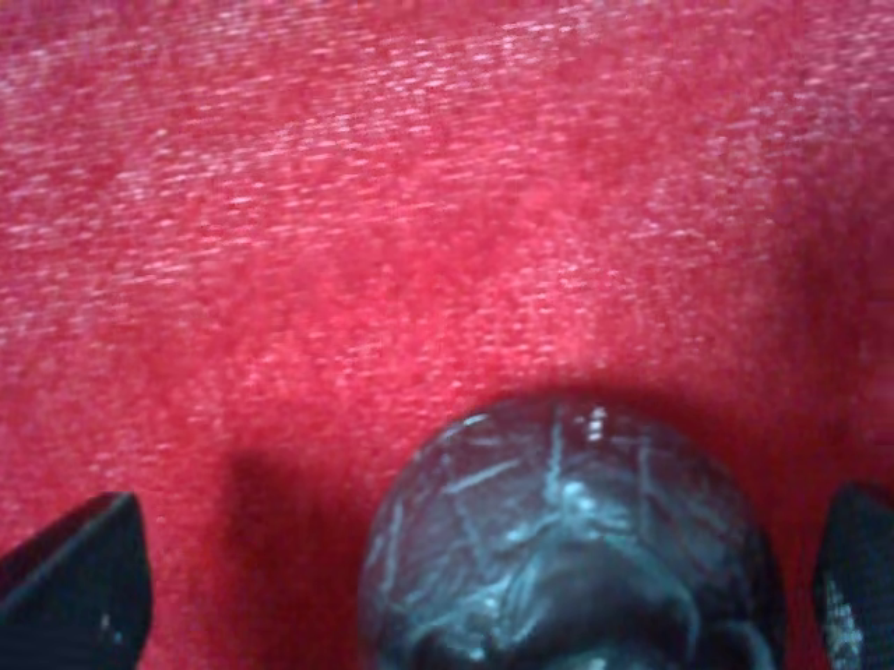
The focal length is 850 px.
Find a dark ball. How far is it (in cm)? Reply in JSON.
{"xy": [559, 536], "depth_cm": 10.5}
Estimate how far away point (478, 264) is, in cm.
14.5
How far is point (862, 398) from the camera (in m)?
0.15
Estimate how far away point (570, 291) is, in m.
0.15
